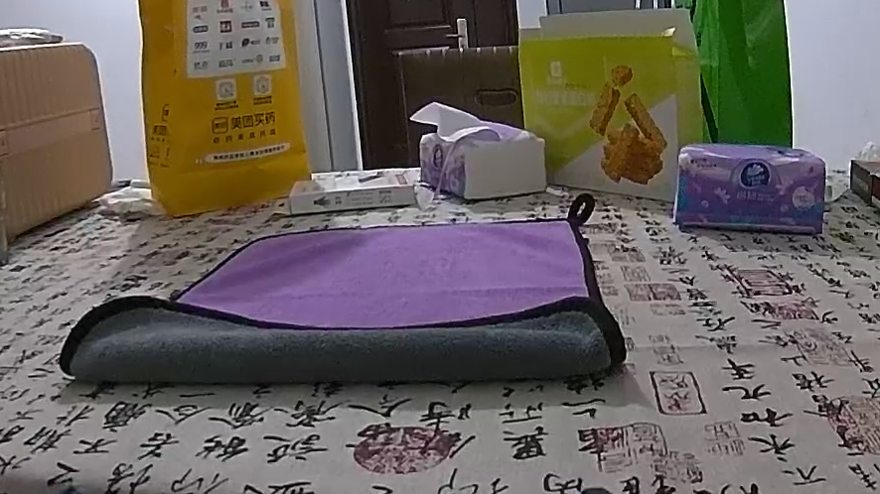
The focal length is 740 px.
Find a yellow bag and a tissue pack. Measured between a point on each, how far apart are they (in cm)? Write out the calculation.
Yellow bag: pixel (221, 98), depth ~ 79.7 cm
Tissue pack: pixel (740, 188), depth ~ 54.6 cm
Offset in the image plane ~ 48.6 cm
Depth offset = 79.7 - 54.6 = 25.1 cm
Distance = sqrt(offset in the image plane**2 + depth offset**2) = sqrt(48.6**2 + 25.1**2) = 54.7 cm
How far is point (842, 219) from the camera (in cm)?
57.3
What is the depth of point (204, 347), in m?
0.381
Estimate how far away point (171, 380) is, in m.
0.386
